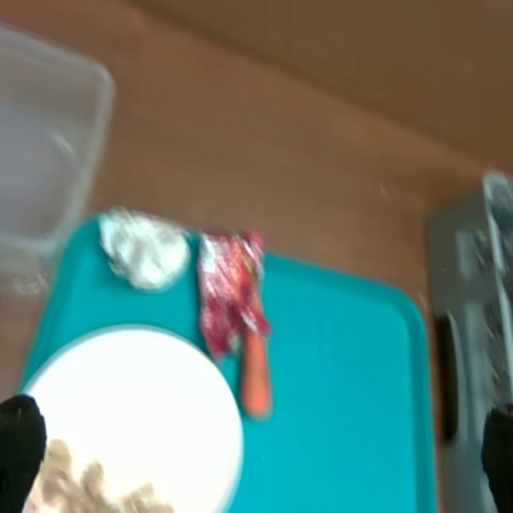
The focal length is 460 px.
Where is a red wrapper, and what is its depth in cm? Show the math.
Location: (230, 262)
Edges: (227, 235), (236, 350)
Span in the image = sqrt((236 - 227)**2 + (350 - 235)**2) = 115 px
Physical span ~ 11.6 cm
Depth = focal length * physical span / span in the image = 460 * 11.6 / 115 = 46.4 cm
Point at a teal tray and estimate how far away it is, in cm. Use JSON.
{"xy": [341, 449], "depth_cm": 47.1}
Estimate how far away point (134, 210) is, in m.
0.484
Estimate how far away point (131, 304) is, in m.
0.441
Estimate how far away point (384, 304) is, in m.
0.563
